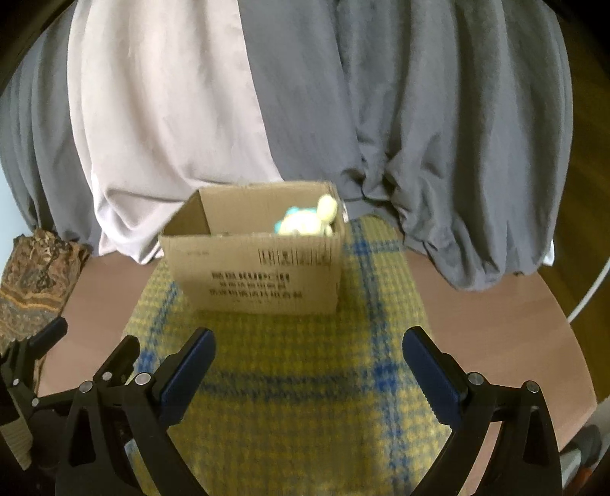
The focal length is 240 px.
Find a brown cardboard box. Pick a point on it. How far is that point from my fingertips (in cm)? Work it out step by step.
Where the fingertips would meet: pixel (310, 327), depth: about 12.9 cm
Brown cardboard box: pixel (227, 260), depth: about 27.0 cm
Forward = object depth - fingertip depth = 27.0 - 12.9 = 14.1 cm
Right of the fingertips: about -9.7 cm
Down from the fingertips: about -3.9 cm
Distance = sqrt(forward^2 + right^2 + down^2) = sqrt(14.1^2 + (-9.7)^2 + (-3.9)^2) = 17.6 cm
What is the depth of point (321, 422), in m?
0.23
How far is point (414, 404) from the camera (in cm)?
23.5
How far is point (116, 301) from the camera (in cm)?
36.7
